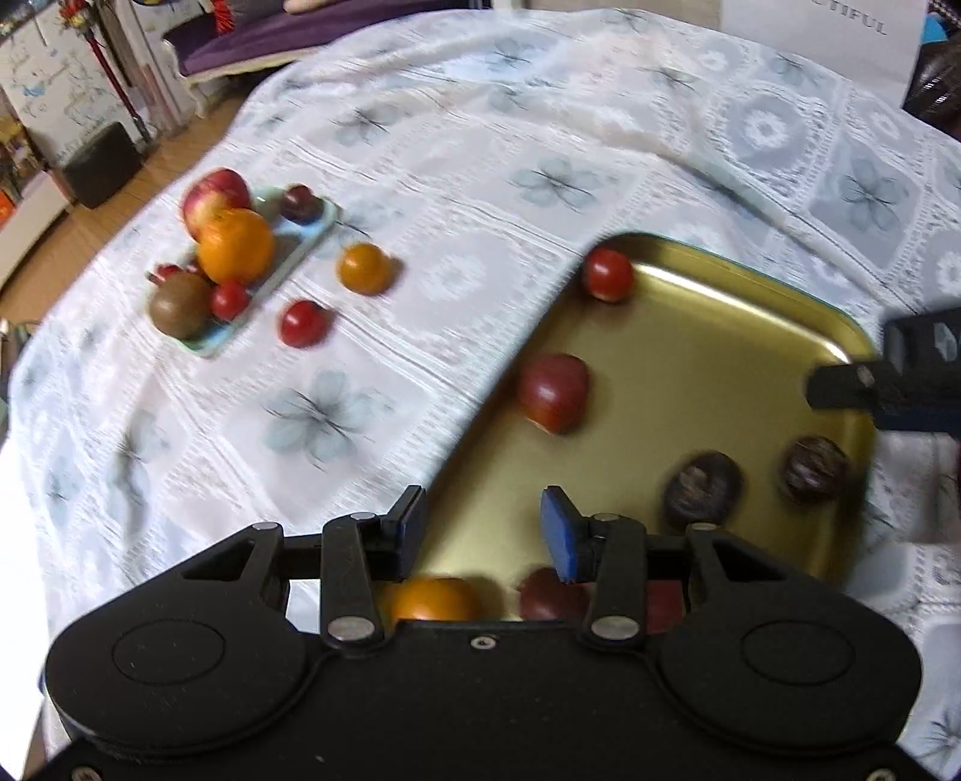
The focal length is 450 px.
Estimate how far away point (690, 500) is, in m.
0.192
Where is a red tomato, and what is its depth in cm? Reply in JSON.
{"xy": [303, 322], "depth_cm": 29.3}
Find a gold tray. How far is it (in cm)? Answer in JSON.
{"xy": [707, 335], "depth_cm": 26.2}
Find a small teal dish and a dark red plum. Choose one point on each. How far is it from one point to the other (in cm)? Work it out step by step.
Small teal dish: pixel (265, 270), depth ≈ 35.3 cm
Dark red plum: pixel (555, 391), depth ≈ 22.8 cm
Offset in the image plane ≈ 25.5 cm
Depth offset = 35.3 − 22.8 = 12.5 cm
Total distance = √(offset in the image plane² + depth offset²) = √(25.5² + 12.5²) = 28.4 cm
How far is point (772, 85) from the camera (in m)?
0.319
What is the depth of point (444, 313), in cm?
29.4
